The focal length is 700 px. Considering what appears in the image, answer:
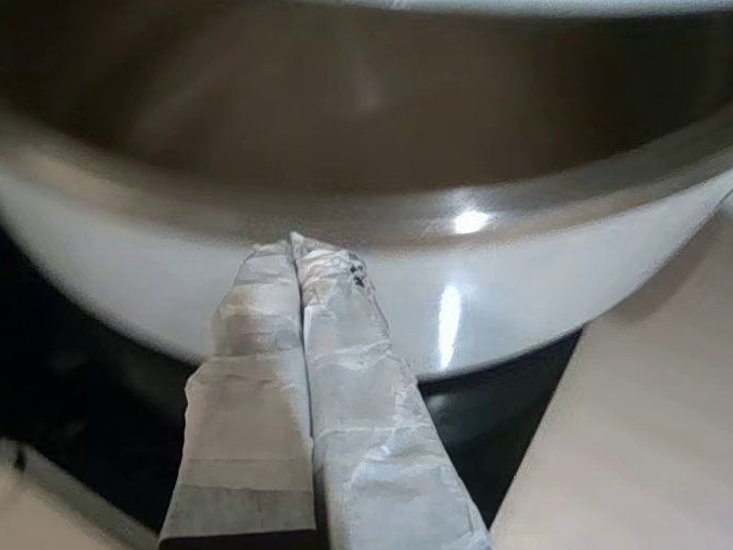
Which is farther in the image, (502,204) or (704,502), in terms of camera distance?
(704,502)

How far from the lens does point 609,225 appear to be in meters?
0.168

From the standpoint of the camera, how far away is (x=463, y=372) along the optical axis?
9.63 inches

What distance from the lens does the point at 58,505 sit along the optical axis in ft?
0.694

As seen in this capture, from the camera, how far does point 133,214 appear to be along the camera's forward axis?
0.149m

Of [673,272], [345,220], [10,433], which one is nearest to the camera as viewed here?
[345,220]

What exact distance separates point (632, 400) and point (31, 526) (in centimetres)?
20.5

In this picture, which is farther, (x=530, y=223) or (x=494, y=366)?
(x=494, y=366)

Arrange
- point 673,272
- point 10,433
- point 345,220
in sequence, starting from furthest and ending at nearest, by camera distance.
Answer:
point 673,272 > point 10,433 > point 345,220

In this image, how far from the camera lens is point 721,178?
170 millimetres

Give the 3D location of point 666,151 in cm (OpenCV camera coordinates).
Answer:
(6.3, -2.6, 16.3)

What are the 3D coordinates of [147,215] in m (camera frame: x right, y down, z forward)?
(-0.049, -0.013, 0.149)

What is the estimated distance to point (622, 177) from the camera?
0.521ft

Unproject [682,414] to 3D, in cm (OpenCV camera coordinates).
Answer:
(10.4, 4.7, 25.2)

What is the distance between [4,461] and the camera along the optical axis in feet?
0.710

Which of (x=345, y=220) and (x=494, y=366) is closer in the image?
(x=345, y=220)

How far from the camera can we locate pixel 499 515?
0.226 m

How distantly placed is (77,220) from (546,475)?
0.546ft

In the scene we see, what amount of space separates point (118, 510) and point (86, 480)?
0.050ft

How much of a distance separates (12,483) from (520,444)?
17.0 cm

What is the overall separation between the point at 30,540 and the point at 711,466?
221 millimetres

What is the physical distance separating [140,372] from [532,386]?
13.8cm

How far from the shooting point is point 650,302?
0.274m
